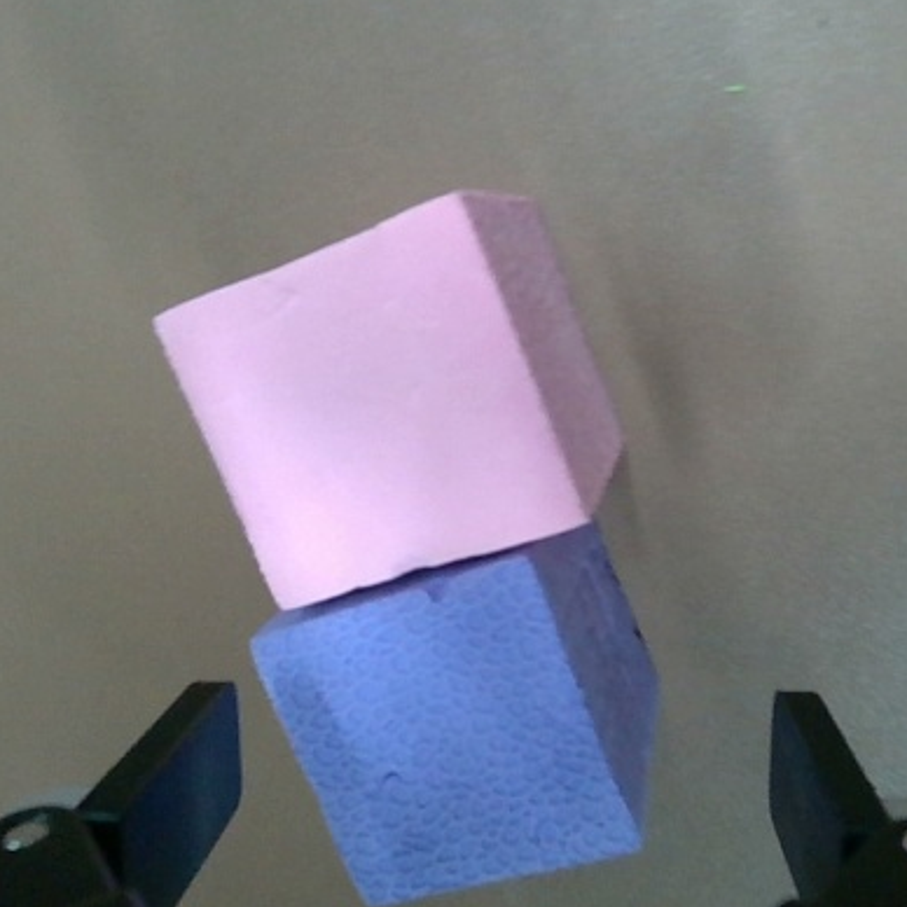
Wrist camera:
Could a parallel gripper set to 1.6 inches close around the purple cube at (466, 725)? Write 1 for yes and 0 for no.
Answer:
0
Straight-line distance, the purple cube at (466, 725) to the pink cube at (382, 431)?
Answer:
Roughly 2.2 inches.
